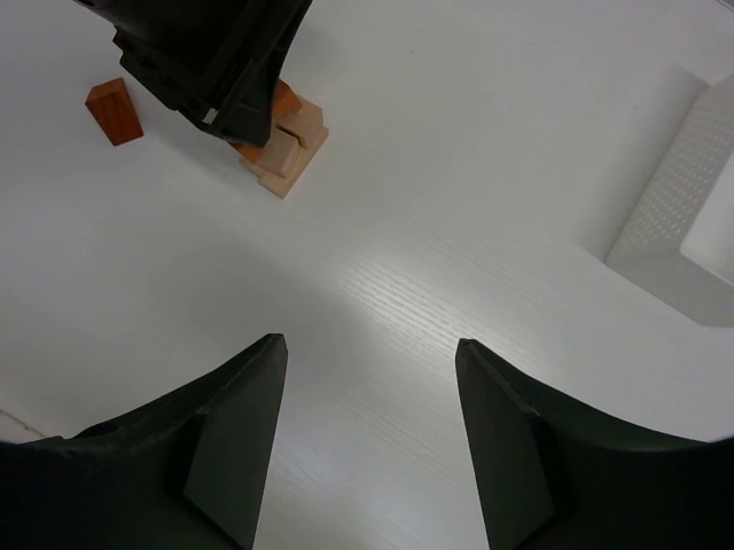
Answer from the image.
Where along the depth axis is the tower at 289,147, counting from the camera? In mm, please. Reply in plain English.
371mm.

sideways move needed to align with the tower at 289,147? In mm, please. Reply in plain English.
My estimate is 66mm to the left.

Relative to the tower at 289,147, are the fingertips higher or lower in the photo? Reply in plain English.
In the photo, the fingertips appear lower than the tower at 289,147.

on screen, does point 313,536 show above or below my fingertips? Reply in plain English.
Point 313,536 appears below the fingertips in the 2D image.

